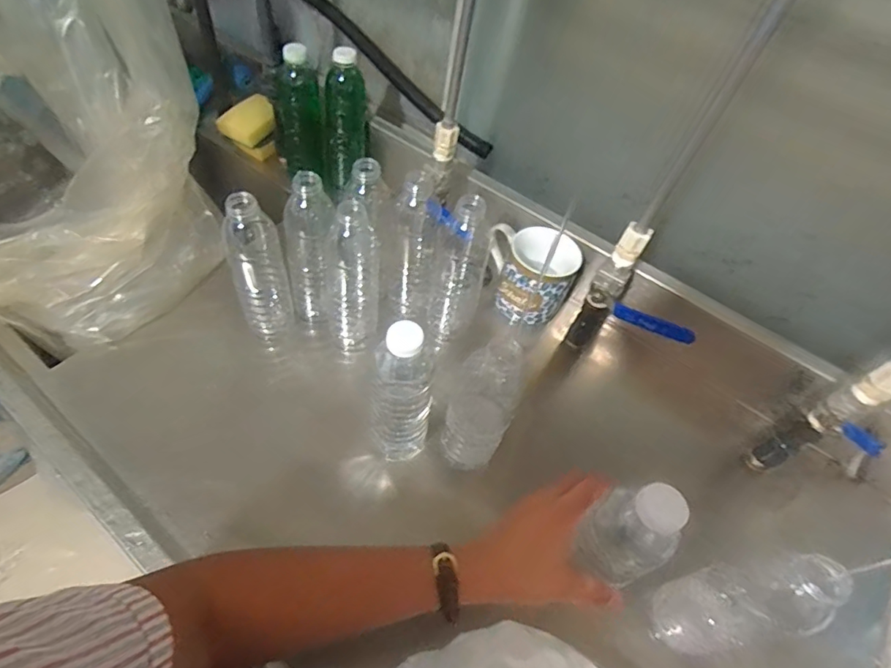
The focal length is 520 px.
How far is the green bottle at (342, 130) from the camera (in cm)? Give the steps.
Opposite edges: (336, 46), (336, 197)
Actual size: about 23.0 cm
Size in pixels = 197 - 46 = 151 px
Distance from the camera = focal length * actual size / size in pixels = 520 * 23.0 / 151 = 79.2 cm
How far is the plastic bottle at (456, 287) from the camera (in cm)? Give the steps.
Opposite edges: (477, 194), (433, 360)
Actual size: about 20.7 cm
Size in pixels = sqrt((477 - 433)^2 + (360 - 194)^2) = 172 px
Distance from the camera = focal length * actual size / size in pixels = 520 * 20.7 / 172 = 62.6 cm
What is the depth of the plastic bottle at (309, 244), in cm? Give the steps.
Opposite edges: (318, 175), (305, 336)
Actual size: about 19.3 cm
Size in pixels = sqrt((318 - 305)^2 + (336 - 175)^2) = 162 px
Distance from the camera = focal length * actual size / size in pixels = 520 * 19.3 / 162 = 62.0 cm
